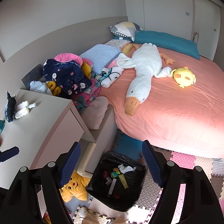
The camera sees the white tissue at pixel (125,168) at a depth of 75.9 centimeters.
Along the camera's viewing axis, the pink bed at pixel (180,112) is 57.4 centimeters out.
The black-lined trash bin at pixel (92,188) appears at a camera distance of 56.2 centimeters.
